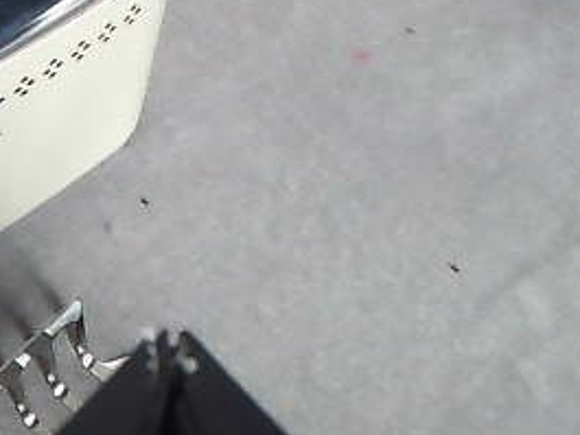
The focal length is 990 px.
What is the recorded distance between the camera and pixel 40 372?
18.33 inches

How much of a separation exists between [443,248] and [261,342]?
0.115 metres

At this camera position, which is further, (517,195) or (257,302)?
(517,195)

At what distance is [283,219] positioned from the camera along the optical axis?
0.528 meters

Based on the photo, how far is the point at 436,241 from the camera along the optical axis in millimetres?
544

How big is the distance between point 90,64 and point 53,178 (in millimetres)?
92

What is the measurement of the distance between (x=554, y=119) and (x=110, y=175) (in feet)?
0.853

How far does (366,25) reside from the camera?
0.594 meters

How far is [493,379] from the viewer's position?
0.519m

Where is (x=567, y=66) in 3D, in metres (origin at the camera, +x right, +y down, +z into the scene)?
(0.163, -0.090, 0.612)

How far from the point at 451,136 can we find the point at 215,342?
185mm

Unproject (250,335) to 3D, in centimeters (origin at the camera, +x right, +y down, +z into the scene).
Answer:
(-2.0, 5.9, 49.7)

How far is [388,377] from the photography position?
506 mm

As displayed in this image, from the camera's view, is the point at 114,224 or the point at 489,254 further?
the point at 489,254

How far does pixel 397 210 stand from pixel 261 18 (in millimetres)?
139

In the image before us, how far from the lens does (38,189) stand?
458mm

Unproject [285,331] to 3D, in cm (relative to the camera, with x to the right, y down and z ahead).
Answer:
(-0.3, 5.7, 50.3)

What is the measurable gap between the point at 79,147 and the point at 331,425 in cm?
18.0

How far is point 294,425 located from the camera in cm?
48.4

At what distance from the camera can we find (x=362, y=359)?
0.506 meters

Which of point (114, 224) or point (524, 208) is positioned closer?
point (114, 224)
